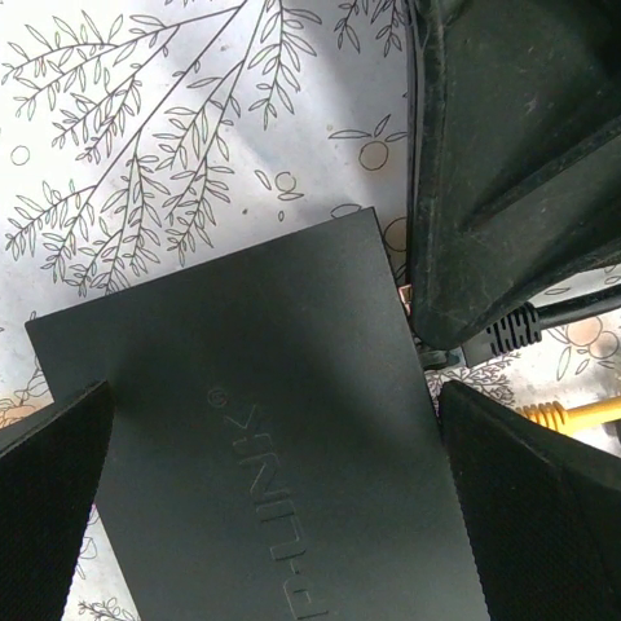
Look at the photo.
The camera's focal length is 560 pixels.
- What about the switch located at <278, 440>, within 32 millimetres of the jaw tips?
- Yes.
